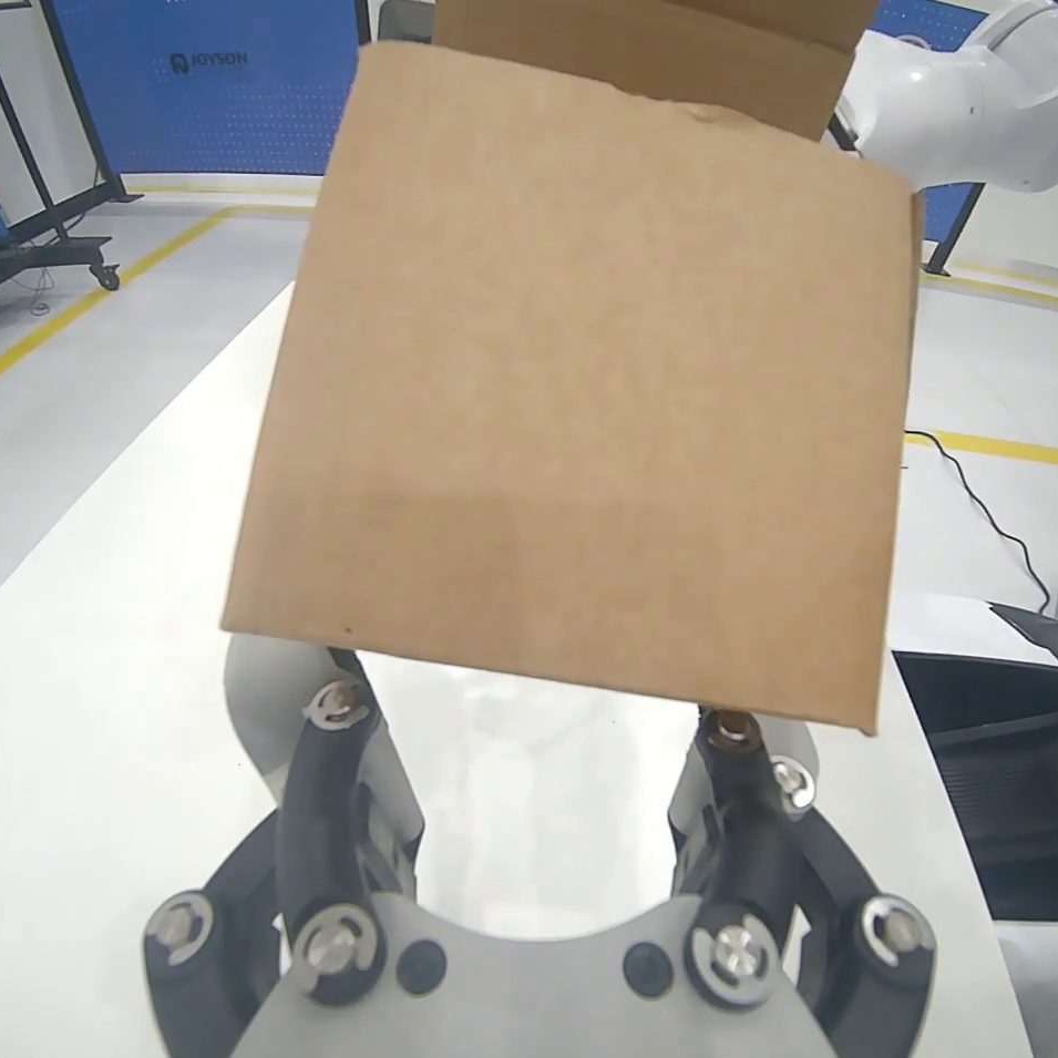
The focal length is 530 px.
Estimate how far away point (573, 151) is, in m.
0.080
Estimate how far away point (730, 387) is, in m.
0.076
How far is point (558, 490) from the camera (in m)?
0.073
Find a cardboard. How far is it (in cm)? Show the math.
Pixel: (588, 403)
Endpoints: (285, 331), (900, 428)
Size in the image = √((900 - 285)² + (428 - 331)²) = 623 px
Real size ≈ 9.2 cm
Distance = focal length × real size / size in the image = 530 × 9.2 / 623 = 7.8 cm
